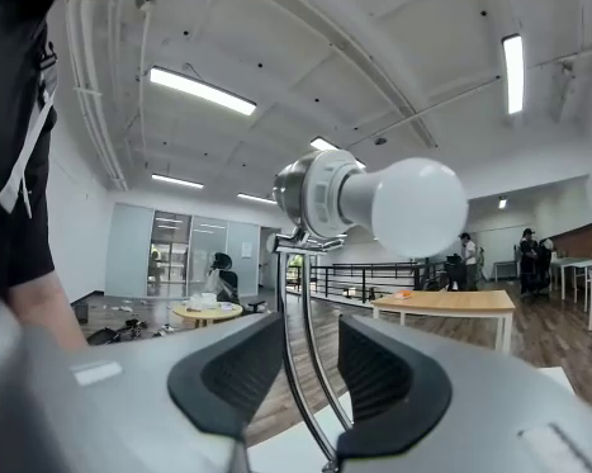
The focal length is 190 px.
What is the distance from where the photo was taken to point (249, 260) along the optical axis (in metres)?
6.060

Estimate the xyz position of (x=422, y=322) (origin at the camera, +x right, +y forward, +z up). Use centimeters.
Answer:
(211.3, 272.5, -151.5)

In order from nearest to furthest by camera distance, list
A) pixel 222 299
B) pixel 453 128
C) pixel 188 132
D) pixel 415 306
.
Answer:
pixel 415 306 → pixel 222 299 → pixel 453 128 → pixel 188 132

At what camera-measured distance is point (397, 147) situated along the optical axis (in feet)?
11.161

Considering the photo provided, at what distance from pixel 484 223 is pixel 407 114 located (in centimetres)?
366.3

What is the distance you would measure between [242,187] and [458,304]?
6.174 meters

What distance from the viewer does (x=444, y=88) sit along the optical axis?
1.731 metres

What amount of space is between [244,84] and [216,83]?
0.435 m

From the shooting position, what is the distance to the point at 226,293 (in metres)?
2.058

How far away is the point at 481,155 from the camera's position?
2293 millimetres

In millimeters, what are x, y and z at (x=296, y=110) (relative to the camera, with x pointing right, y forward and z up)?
(-32, 2886, 2149)

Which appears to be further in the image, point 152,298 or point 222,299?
point 152,298

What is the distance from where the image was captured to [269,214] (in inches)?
251.94

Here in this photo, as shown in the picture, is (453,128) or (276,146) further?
(276,146)

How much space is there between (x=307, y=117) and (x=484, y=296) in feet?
11.746

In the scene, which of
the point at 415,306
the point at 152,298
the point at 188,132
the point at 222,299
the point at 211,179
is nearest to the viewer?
the point at 415,306

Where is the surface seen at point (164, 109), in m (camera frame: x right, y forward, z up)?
(-2.518, 2.768, 2.285)

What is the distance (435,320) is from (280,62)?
184.06 inches

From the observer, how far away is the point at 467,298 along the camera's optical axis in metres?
1.305

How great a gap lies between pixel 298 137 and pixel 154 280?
200.52 inches

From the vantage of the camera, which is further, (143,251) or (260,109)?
(143,251)

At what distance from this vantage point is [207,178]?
5.595m

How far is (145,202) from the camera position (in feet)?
14.657
